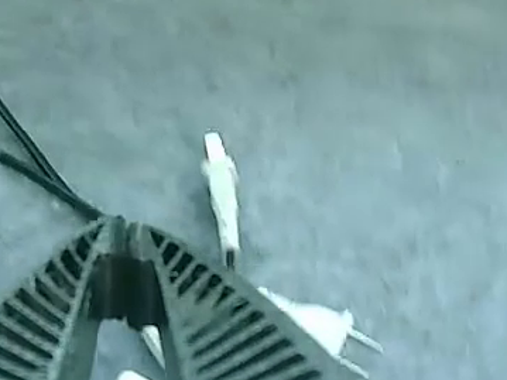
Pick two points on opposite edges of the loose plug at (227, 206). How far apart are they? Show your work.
Real size: about 5.7 cm
Edges: (210, 131), (238, 251)
Apparent size = sqrt((238 - 210)^2 + (251 - 131)^2) = 123 px
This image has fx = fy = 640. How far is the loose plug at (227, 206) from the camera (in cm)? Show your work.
Depth = focal length * real size / apparent size = 640 * 5.7 / 123 = 29.7 cm
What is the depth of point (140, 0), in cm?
34.9
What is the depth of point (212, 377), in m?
0.08
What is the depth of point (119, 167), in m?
0.29
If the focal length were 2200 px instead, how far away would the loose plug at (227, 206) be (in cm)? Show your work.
Depth = focal length * real size / apparent size = 2200 * 5.7 / 123 = 102.0 cm
